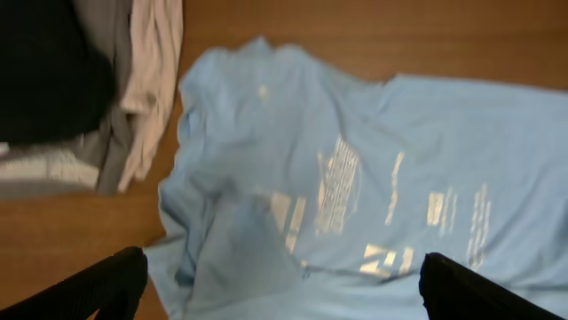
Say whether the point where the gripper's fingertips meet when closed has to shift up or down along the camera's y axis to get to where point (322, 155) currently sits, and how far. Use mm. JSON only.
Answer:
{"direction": "up", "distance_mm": 41}

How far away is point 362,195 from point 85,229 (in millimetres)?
363

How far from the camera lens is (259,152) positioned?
0.375 meters

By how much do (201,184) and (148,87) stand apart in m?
0.134

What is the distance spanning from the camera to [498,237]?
38.0 centimetres

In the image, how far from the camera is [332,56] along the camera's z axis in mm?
377

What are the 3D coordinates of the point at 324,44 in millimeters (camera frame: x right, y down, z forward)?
(51, -152, 377)

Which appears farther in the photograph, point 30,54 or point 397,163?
point 397,163

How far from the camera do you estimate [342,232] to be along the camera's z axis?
0.376 m

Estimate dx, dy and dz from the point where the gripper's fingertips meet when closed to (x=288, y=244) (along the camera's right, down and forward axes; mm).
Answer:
(6, 74, 280)

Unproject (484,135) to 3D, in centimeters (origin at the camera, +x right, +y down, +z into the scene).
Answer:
(26.4, -3.3, 38.0)

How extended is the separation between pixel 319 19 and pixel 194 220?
1.011 feet

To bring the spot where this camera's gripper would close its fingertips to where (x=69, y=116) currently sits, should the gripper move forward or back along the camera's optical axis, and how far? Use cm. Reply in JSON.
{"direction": "forward", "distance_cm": 18.0}

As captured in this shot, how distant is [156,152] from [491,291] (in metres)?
0.375

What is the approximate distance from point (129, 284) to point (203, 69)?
33.3 centimetres

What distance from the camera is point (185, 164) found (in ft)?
1.225

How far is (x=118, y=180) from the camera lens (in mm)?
341

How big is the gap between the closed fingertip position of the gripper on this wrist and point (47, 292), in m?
0.061

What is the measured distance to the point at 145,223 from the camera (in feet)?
1.223

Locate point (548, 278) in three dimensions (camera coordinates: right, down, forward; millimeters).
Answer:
(350, 157, 381)

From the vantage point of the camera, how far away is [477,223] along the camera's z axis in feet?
1.242

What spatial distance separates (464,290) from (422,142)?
33.9 cm

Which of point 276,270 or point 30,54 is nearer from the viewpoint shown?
point 30,54

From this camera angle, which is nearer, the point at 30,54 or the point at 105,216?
the point at 30,54

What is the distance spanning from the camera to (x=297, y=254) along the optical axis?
375mm
